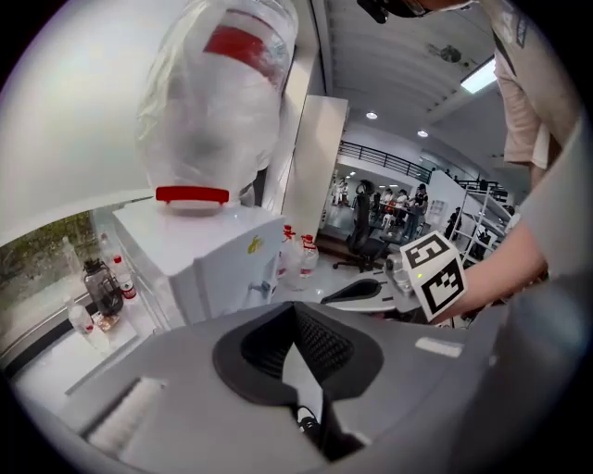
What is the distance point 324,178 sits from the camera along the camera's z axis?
124.9cm

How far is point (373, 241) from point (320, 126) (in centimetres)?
137.6

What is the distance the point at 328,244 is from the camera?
217.7 centimetres

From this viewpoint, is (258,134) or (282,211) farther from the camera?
(282,211)

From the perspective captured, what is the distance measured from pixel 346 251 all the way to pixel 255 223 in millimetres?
2046

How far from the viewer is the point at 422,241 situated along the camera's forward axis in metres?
0.168

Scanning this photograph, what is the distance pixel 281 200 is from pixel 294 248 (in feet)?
1.812

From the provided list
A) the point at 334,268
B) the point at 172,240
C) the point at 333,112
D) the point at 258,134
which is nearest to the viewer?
the point at 172,240

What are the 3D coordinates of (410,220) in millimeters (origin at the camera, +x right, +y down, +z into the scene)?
(3298, -419, 3292)

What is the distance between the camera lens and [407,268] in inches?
6.31

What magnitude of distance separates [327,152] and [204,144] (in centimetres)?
128.9

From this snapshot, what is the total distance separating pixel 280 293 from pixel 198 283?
114.8cm

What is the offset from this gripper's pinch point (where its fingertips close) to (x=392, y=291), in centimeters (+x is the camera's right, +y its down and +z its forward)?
(12.6, 2.3, 5.2)

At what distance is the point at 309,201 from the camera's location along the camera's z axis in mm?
1354

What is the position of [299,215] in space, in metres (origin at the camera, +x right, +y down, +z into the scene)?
(0.052, -0.210, 1.425)

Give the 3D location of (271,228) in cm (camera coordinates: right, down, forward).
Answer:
(-4.7, -1.5, 28.6)

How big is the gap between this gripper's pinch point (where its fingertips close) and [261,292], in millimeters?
280

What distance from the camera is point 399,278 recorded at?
0.164 metres

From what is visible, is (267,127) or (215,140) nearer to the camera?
(215,140)

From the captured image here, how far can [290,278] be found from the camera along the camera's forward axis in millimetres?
1246

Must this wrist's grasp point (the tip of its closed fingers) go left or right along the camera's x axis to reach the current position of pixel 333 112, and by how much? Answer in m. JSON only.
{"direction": "right", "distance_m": 0.351}

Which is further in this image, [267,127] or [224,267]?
[267,127]

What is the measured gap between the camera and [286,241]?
1131 mm

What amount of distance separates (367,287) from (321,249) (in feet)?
6.400

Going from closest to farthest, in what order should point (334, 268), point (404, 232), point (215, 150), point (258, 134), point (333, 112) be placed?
point (215, 150)
point (258, 134)
point (333, 112)
point (334, 268)
point (404, 232)

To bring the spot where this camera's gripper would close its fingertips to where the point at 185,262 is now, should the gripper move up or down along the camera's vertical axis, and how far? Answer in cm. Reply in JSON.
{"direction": "up", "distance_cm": 2.7}

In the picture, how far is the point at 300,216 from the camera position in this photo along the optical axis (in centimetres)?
142.5
